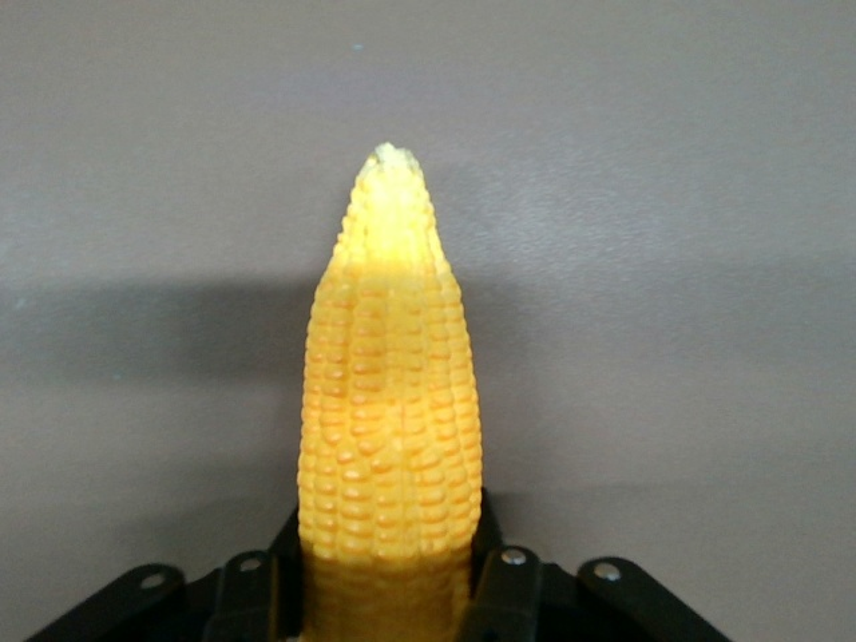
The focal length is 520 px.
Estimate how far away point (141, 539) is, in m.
0.150
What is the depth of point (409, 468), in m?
0.118
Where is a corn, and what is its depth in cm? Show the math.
Location: (391, 440)
Endpoints: (304, 392), (476, 392)
Size in pixels = 476 - 304 = 172 px
Real size ≈ 4.2 cm
Distance from the camera = focal length × real size / size in pixels = 520 × 4.2 / 172 = 12.7 cm
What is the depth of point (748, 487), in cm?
14.9
